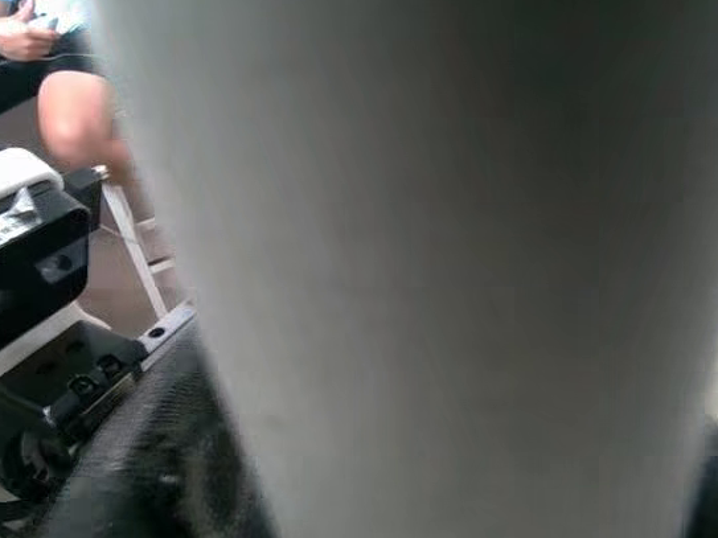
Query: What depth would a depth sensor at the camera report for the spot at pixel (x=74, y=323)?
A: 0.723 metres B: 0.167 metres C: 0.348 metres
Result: B
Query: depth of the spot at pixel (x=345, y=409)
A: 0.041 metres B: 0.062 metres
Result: B
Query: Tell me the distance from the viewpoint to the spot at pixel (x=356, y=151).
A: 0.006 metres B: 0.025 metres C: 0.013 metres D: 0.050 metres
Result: D
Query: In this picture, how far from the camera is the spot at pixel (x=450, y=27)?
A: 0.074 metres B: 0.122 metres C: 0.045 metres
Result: C
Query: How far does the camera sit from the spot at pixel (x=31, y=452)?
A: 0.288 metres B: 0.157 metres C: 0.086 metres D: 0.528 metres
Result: B
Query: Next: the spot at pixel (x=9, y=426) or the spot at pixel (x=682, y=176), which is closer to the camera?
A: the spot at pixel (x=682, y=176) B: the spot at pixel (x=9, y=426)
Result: A
